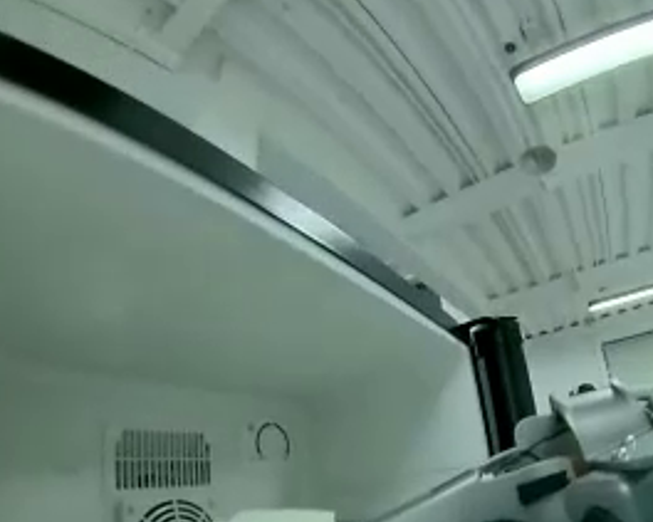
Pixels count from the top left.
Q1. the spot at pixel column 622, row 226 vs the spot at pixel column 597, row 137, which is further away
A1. spot at pixel column 622, row 226

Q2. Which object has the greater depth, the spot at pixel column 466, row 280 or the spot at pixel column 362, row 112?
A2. spot at pixel column 466, row 280

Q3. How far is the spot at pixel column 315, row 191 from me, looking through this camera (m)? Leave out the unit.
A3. 3.2

